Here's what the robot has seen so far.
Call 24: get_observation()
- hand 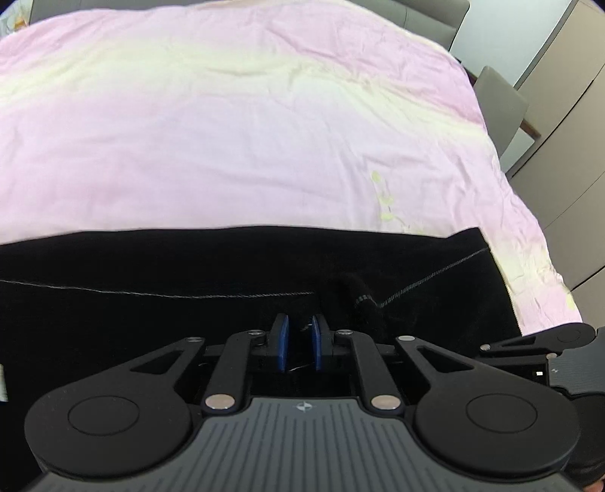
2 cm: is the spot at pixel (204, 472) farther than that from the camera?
yes
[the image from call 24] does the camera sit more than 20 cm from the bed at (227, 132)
yes
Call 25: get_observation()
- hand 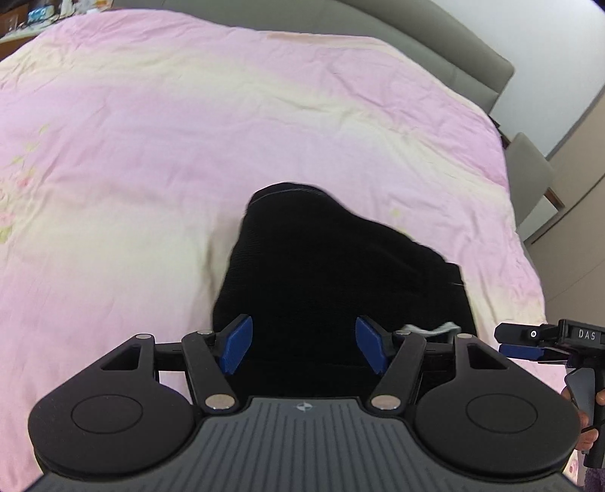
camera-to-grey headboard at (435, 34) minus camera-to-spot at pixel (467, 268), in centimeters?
41.3 cm
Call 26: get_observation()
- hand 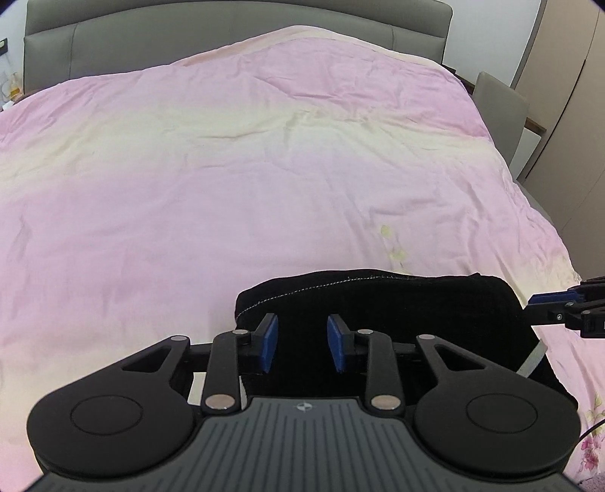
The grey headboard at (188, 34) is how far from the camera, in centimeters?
70.1 cm
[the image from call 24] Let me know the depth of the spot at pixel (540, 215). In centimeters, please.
130.7 cm
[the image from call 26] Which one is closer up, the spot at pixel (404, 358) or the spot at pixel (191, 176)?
the spot at pixel (404, 358)
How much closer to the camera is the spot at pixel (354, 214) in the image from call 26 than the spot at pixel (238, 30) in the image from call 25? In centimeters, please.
27.2 cm
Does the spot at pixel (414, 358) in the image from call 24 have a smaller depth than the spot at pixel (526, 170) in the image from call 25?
yes
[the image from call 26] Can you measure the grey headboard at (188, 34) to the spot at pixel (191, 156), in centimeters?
72.9 cm
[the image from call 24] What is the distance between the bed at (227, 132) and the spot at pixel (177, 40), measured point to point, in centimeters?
34.2 cm
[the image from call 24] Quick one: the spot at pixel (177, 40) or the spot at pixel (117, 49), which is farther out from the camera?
the spot at pixel (177, 40)
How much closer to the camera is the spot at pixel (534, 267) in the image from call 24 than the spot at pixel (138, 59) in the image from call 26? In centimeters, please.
26.2 cm
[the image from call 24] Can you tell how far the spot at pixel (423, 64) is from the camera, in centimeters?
70.4 cm
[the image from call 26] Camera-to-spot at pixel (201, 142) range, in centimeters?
41.1 cm
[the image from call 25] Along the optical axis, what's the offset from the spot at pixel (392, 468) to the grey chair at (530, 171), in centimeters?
92.8 cm
